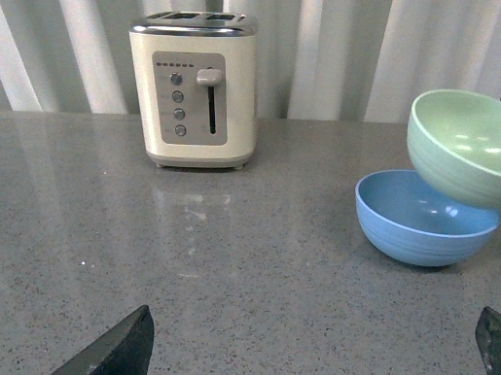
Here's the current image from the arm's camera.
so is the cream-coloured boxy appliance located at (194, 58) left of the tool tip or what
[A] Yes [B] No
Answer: [A]
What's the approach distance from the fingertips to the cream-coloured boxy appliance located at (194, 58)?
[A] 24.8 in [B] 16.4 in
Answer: [B]
